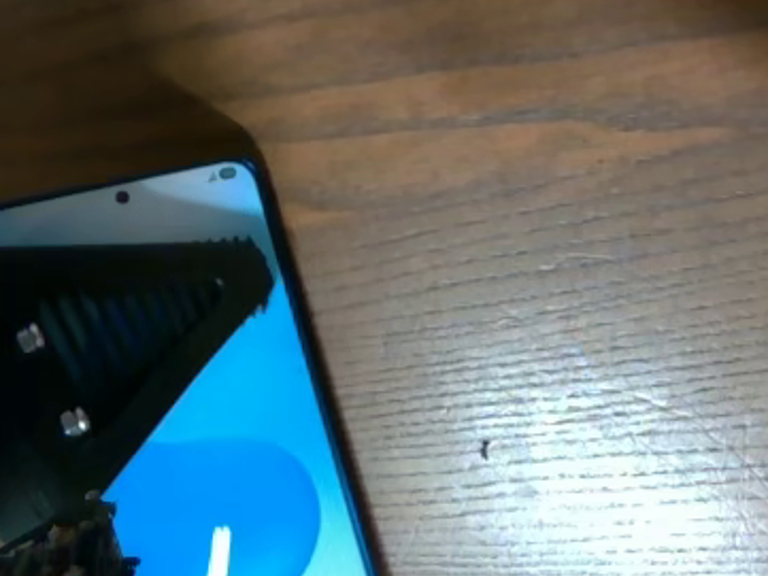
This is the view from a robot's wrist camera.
After a 42 millimeters push forward along its pointing axis, is the end effector still shy of the slim rectangular blue-screened phone seen at (284, 513)?
Answer:
yes
Left or right of the claw is the slim rectangular blue-screened phone seen at (284, 513)?
Answer:
left
